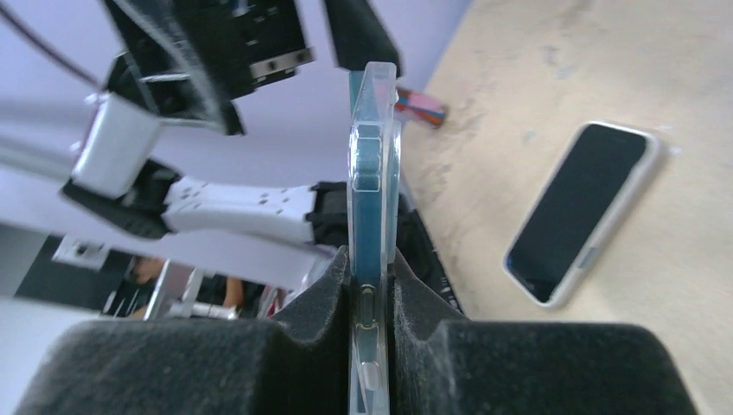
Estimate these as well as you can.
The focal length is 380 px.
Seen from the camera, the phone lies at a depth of 28.3 centimeters.
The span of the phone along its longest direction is 15.1 centimeters.
